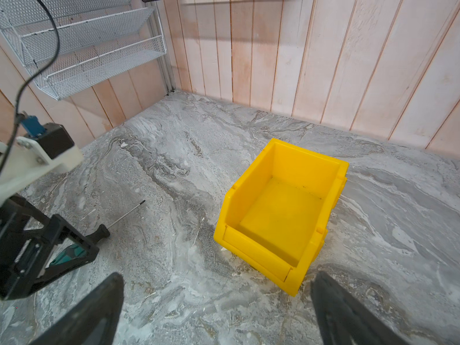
The physical length of the yellow bin at pixel x=280, y=203 comes to roughly 18.3 cm.
Edge to edge, the yellow bin at pixel x=280, y=203 spans 12.5 cm.
